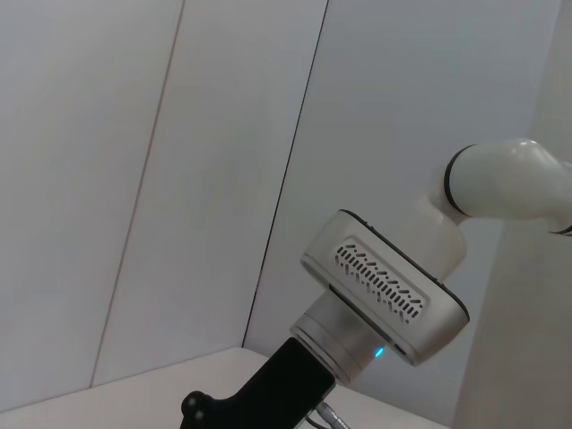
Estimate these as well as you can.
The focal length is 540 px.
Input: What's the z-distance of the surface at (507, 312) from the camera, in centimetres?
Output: 103.9 centimetres.
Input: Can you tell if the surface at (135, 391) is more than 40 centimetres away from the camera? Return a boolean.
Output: True
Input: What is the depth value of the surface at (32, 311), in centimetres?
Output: 53.6 centimetres.
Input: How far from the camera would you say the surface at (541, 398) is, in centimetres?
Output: 101.9 centimetres.
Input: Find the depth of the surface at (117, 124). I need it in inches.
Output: 22.6 inches.
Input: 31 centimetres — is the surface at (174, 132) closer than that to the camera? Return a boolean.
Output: False
